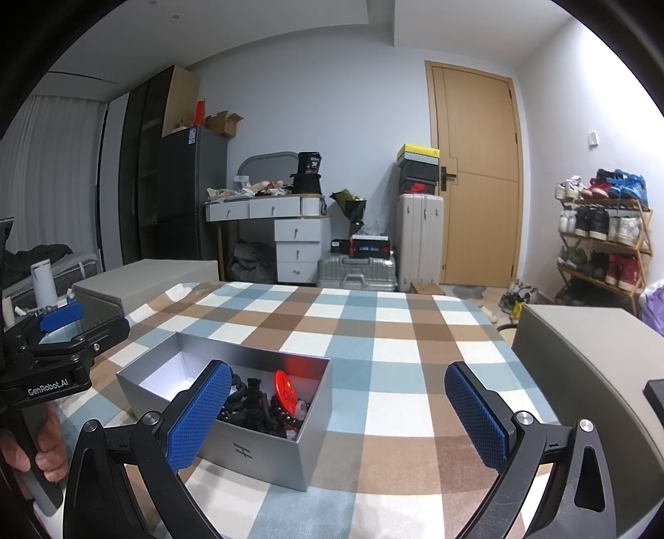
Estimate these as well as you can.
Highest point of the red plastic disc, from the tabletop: 5.3 centimetres
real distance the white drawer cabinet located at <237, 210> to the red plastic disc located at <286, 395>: 181.5 centimetres
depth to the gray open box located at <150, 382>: 19.3 centimetres
